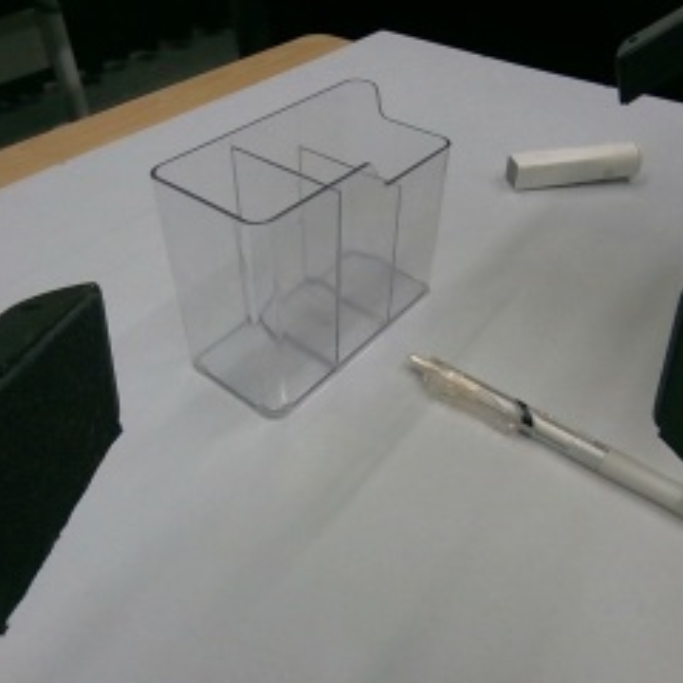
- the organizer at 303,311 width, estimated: 0.134m
